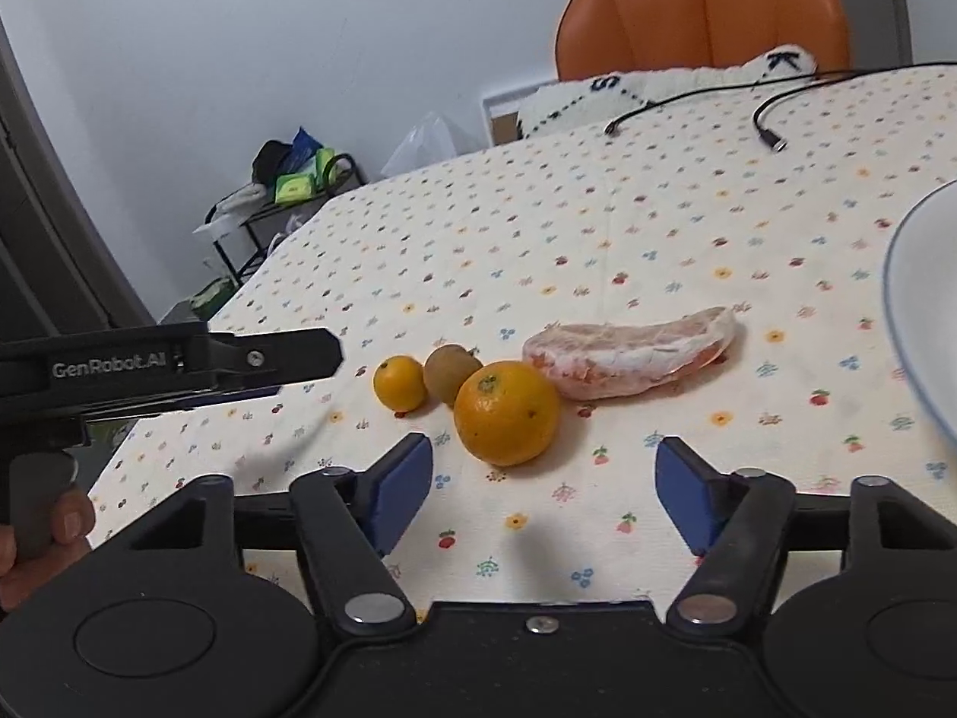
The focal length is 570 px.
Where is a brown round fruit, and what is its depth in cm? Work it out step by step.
Pixel: (448, 368)
Edge pixels: (430, 395), (464, 349)
Size in pixels = √((464 − 430)² + (395 − 349)²) = 57 px
Physical size ≈ 2.4 cm
Depth = focal length × physical size ÷ size in pixels = 570 × 2.4 ÷ 57 = 24.0 cm
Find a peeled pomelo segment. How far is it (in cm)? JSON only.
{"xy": [587, 360], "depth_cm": 20.8}
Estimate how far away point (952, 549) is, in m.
0.062
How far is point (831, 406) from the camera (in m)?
0.180
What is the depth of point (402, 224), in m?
0.438
